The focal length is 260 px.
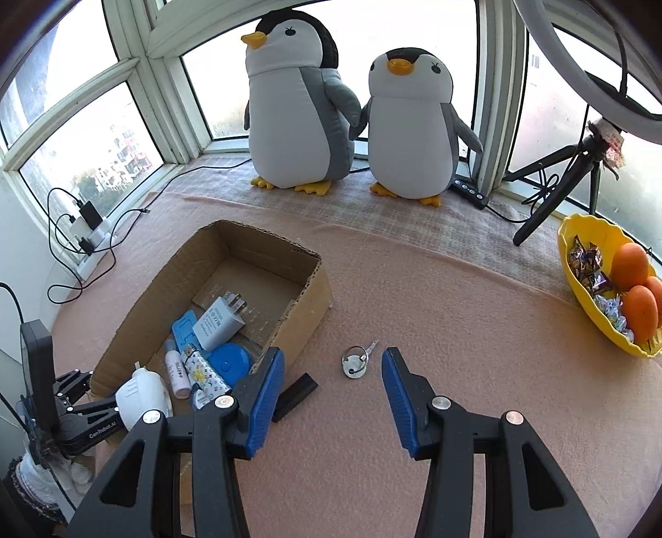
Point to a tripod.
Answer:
(566, 186)

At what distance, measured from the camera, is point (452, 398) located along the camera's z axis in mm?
190

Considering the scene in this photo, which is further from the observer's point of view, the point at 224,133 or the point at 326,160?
the point at 224,133

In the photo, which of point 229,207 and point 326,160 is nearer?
point 326,160

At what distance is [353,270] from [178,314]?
21.7 cm

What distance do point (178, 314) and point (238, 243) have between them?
115 mm

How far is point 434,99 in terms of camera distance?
8.40 inches

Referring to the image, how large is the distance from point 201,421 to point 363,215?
313mm

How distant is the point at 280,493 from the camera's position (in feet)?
0.53

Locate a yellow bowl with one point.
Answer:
(579, 298)

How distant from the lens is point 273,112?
29.1cm

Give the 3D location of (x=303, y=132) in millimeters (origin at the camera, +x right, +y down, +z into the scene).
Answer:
(-41, -215, 307)

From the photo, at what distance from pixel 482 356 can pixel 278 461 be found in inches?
8.13

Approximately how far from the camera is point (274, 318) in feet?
0.82

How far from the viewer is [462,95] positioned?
259 mm

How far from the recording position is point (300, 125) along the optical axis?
29.9 cm

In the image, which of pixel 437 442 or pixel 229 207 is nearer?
pixel 437 442

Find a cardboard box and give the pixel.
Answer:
(306,286)

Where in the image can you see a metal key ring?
(356, 364)

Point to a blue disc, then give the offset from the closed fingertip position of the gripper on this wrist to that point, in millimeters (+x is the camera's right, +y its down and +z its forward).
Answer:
(228, 364), offset (-98, 35, 88)

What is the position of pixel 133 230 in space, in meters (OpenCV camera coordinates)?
(-0.441, -0.128, 0.431)

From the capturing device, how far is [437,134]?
0.798ft
